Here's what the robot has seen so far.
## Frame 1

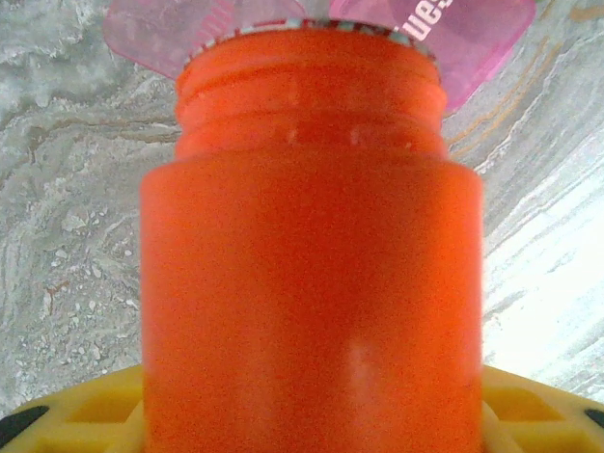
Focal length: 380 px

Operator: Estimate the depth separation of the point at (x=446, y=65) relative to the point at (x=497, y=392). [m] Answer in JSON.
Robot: {"estimate_m": 0.020}
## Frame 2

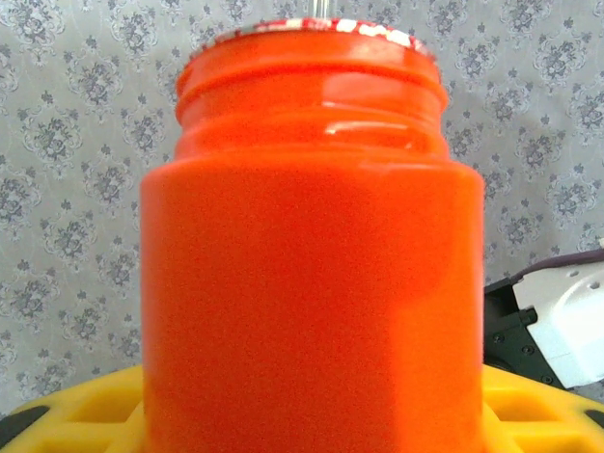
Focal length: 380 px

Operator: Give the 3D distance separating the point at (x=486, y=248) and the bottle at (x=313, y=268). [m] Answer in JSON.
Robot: {"estimate_m": 0.685}
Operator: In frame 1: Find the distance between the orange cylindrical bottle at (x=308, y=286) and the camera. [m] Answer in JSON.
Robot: {"estimate_m": 0.050}
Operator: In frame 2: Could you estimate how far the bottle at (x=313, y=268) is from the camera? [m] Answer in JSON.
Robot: {"estimate_m": 0.048}
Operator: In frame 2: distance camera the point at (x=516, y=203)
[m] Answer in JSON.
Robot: {"estimate_m": 0.605}
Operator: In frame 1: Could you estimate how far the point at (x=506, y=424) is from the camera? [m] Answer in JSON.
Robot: {"estimate_m": 0.060}
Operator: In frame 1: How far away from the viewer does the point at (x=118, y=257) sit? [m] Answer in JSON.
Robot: {"estimate_m": 0.147}
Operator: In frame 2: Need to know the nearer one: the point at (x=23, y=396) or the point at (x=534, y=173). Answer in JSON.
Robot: {"estimate": "point at (x=23, y=396)"}
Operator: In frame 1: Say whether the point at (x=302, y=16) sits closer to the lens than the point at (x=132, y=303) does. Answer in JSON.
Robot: {"estimate": true}
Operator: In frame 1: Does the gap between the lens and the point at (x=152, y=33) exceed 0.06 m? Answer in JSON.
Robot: {"estimate": true}
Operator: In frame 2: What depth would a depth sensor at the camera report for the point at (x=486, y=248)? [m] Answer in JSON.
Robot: {"estimate_m": 0.652}
